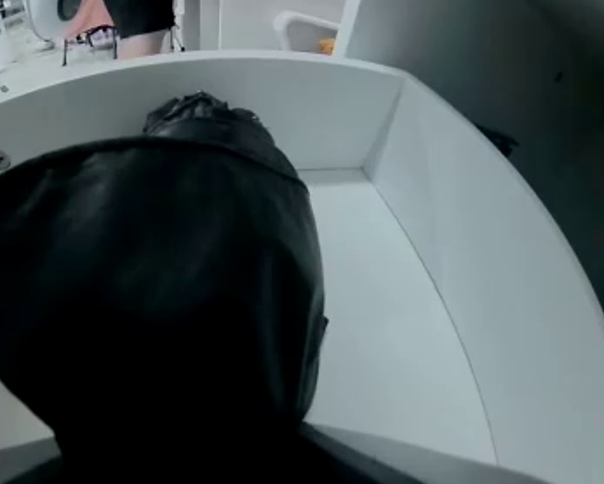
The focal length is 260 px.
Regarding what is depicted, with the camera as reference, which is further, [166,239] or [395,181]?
[395,181]

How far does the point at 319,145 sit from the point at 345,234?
61mm

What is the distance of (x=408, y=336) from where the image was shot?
14.4cm

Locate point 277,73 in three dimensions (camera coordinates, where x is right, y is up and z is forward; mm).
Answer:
(-8, 89, 136)

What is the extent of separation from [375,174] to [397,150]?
27mm

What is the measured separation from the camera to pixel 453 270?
15.8 centimetres

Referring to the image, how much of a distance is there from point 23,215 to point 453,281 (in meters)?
0.201

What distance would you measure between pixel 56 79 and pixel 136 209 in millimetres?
98

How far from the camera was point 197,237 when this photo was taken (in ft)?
0.243

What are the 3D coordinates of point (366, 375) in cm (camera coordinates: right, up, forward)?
(3.5, -6.3, 12.4)

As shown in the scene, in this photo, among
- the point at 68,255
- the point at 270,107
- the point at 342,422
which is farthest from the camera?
the point at 270,107

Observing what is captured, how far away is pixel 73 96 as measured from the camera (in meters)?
0.091

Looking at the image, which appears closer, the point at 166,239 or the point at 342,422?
the point at 166,239

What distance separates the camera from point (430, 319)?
156mm

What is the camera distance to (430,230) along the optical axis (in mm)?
172

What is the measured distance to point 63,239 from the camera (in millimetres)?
53

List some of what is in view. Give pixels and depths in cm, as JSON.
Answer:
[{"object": "open drawer", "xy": [420, 309], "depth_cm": 15.8}, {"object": "umbrella", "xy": [150, 289], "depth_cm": 6.2}]

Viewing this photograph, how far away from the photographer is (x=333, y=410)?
4.30 inches
